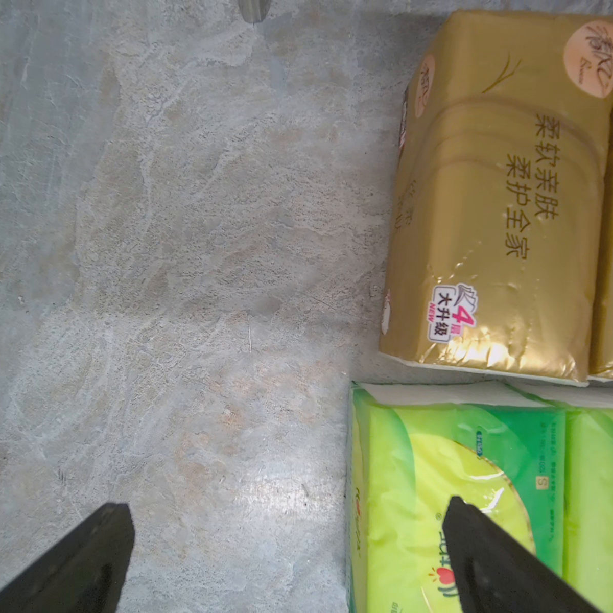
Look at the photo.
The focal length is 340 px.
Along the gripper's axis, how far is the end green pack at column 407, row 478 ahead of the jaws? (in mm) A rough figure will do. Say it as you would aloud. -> forty-nine millimetres
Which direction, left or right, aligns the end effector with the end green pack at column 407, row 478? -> right
